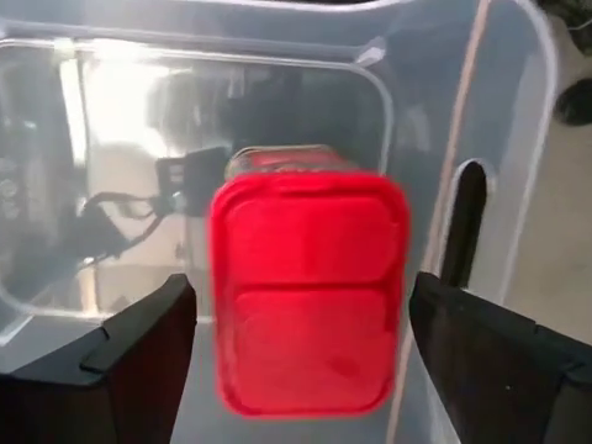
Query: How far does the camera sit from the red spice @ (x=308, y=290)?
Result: Approximately 0.102 meters.
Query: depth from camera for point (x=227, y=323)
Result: 0.102 meters, roughly.
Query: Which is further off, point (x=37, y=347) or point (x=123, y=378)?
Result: Point (x=37, y=347) is farther.
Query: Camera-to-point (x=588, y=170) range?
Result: I'd estimate 0.221 meters.
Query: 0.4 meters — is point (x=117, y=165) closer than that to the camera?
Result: yes
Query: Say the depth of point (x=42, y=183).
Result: Maybe 0.174 meters.
